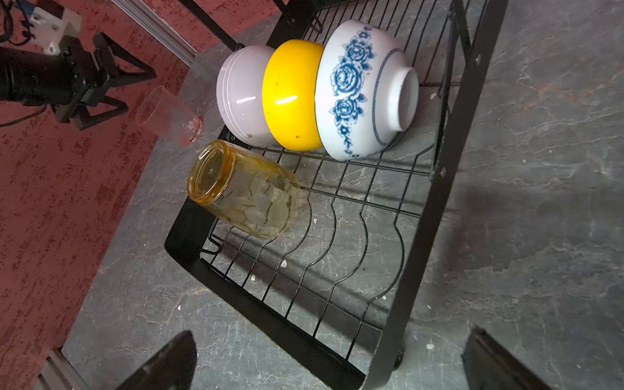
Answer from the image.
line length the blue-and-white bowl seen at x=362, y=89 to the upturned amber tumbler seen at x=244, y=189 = 0.135 m
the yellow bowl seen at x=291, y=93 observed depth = 0.258 m
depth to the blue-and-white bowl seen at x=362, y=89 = 0.206 m
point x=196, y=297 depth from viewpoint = 0.392 m
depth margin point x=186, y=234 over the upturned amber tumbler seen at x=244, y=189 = 0.099 m
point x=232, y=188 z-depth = 0.256 m
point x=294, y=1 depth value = 0.406 m
